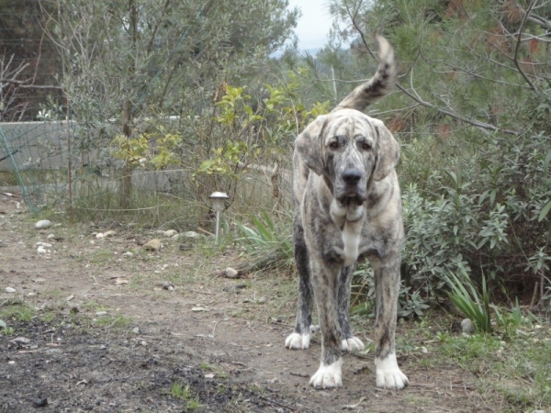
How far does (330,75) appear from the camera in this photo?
683 cm

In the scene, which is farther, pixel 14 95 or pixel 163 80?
pixel 14 95

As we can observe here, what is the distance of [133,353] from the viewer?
4.37 meters

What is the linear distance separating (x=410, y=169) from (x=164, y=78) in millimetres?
3665

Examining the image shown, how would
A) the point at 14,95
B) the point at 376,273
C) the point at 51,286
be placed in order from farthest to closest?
the point at 14,95, the point at 51,286, the point at 376,273

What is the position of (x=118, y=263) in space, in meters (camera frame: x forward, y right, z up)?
(7.17, -1.39, -0.51)

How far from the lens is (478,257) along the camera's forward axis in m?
5.39

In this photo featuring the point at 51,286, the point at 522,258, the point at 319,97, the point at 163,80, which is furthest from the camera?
the point at 163,80

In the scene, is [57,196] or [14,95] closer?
[57,196]

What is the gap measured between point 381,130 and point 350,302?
1696 millimetres

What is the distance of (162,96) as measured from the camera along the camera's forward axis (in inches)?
351

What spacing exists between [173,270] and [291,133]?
67.2 inches

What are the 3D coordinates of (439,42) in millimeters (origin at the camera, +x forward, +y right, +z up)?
(5918, 1195, 1195)

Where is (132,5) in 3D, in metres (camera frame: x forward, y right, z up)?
(8.68, -1.53, 2.15)

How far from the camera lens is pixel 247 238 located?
23.6 feet

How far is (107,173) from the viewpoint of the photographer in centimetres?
912

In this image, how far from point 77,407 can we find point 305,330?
1810mm

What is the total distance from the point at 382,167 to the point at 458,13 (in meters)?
2.46

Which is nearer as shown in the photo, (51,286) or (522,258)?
(522,258)

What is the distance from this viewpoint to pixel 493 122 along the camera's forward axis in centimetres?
623

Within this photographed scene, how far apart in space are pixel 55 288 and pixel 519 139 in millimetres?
3561

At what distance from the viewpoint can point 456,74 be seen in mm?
6043

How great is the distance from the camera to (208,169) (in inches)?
300
